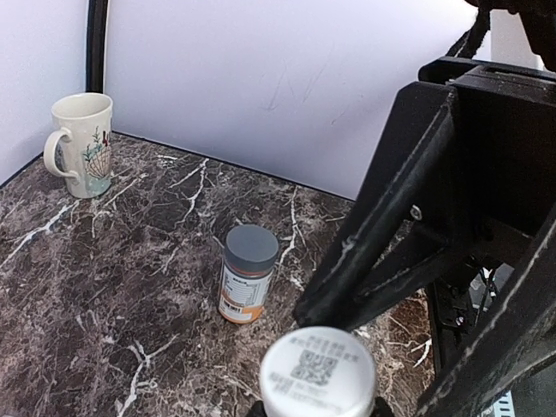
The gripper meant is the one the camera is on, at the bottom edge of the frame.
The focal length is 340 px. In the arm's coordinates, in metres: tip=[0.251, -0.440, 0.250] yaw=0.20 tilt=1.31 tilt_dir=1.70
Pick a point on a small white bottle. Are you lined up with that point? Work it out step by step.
Small white bottle: pixel (316, 372)
Where the gripper would land if lowered straight down: (319, 413)
Error right in the image ≈ -0.010 m
Error up in the image ≈ -0.003 m
Image right, in the arm's axes = (cos(yaw), sin(yaw)) = (cos(0.20), sin(0.20)) = (0.980, 0.199)
Image up, in the arm's axes = (-sin(yaw), cos(yaw)) = (-0.199, 0.980)
Move = error right × image right + error up × image up = -0.010 × (0.980, 0.199) + (-0.003) × (-0.199, 0.980) = (-0.009, -0.005) m
New position = tip + move = (0.251, -0.440) + (-0.009, -0.005) = (0.242, -0.445) m
Length of the move = √((-0.009)² + (-0.005)²) = 0.010 m
Lined up (within 0.02 m)? 0.010 < 0.02, so yes
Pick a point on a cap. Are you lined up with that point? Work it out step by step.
Cap: pixel (252, 247)
Where the gripper would land if lowered straight down: (319, 413)
Error right in the image ≈ -0.028 m
Error up in the image ≈ 0.201 m
Image right, in the arm's axes = (cos(yaw), sin(yaw)) = (cos(0.20), sin(0.20)) = (0.980, 0.199)
Image up, in the arm's axes = (-sin(yaw), cos(yaw)) = (-0.199, 0.980)
Move = error right × image right + error up × image up = -0.028 × (0.980, 0.199) + 0.201 × (-0.199, 0.980) = (-0.067, 0.191) m
New position = tip + move = (0.251, -0.440) + (-0.067, 0.191) = (0.184, -0.249) m
Length of the move = √((-0.067)² + 0.191²) = 0.202 m
Lined up (within 0.02 m)? 0.202 ≥ 0.02, so no
